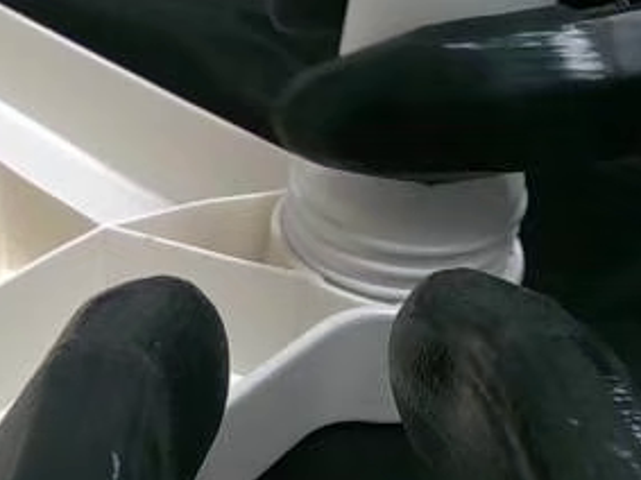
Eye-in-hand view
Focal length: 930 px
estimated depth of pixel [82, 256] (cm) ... 17
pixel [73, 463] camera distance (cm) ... 6
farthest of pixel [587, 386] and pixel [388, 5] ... pixel [388, 5]
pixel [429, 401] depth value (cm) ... 9
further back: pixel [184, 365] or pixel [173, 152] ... pixel [173, 152]
